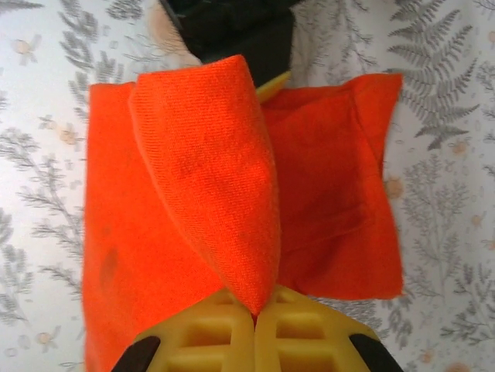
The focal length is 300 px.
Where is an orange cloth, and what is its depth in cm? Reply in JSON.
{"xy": [184, 218], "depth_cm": 7.2}
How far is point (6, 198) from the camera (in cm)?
20.7
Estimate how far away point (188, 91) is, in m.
0.065
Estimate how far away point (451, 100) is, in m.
0.282
